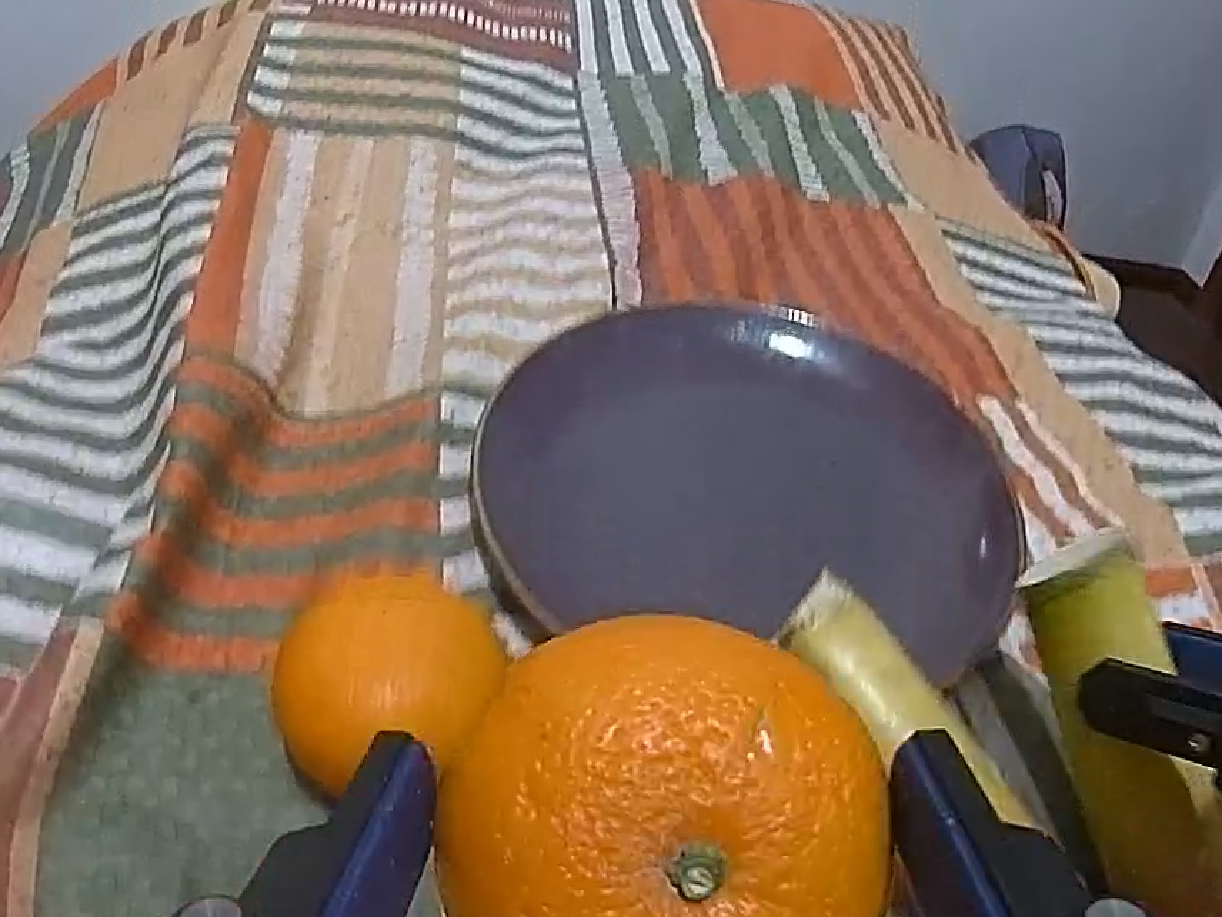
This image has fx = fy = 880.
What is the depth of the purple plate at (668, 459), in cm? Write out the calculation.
Actual size ≈ 19.4 cm
Edge pixels: (476, 444), (1017, 517)
Apparent size = √((1017 − 476)² + (517 − 444)²) = 546 px
Distance = focal length × actual size ÷ apparent size = 880 × 19.4 ÷ 546 = 31.3 cm
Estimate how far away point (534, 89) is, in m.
0.484
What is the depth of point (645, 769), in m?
0.101
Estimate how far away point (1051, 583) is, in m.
0.205
